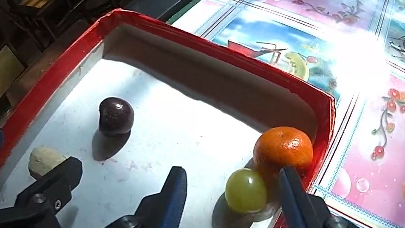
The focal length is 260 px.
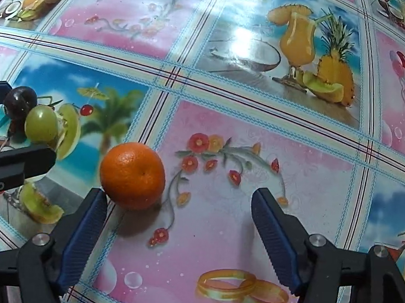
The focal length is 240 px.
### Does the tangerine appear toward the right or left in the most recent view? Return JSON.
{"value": "left"}

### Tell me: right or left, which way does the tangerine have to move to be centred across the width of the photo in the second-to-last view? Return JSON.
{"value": "left"}

